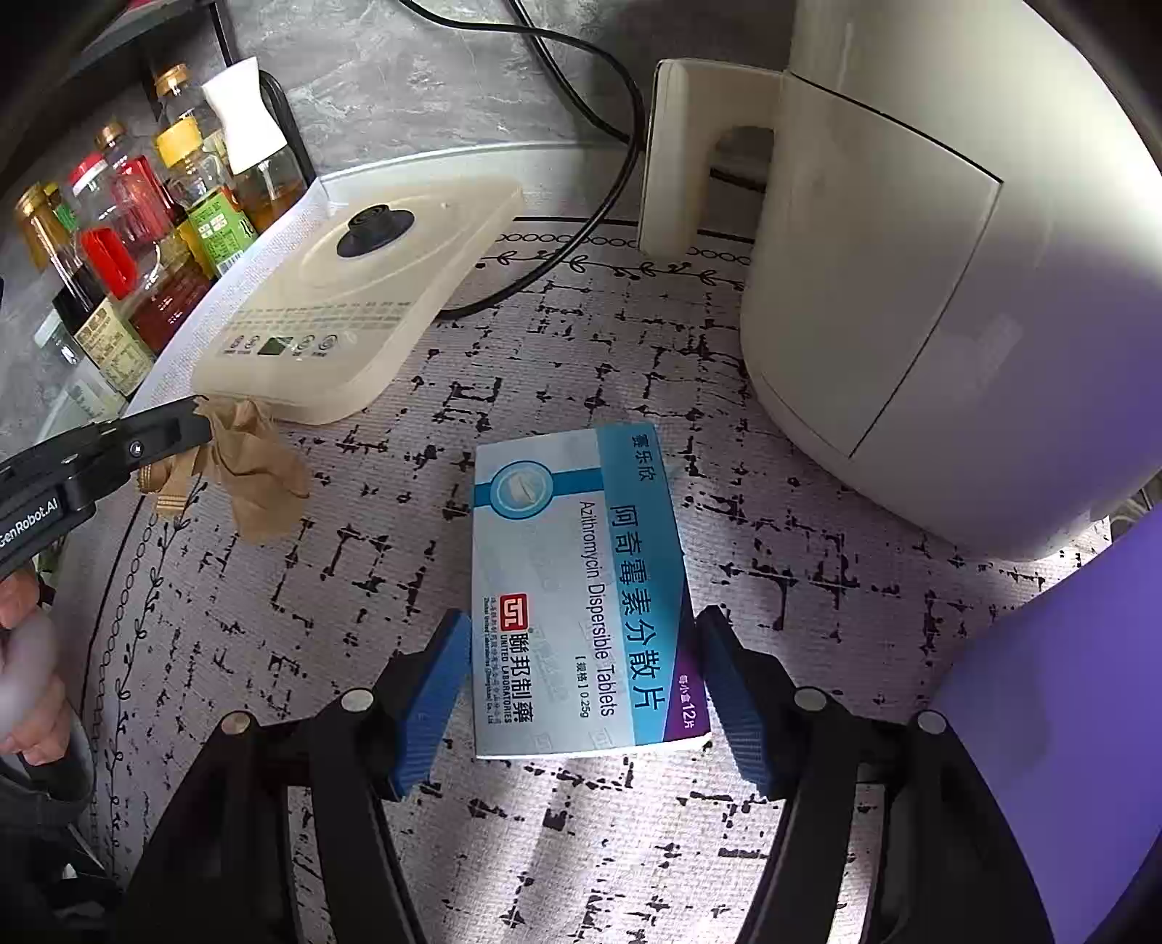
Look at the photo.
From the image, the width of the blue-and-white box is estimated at 61 mm.
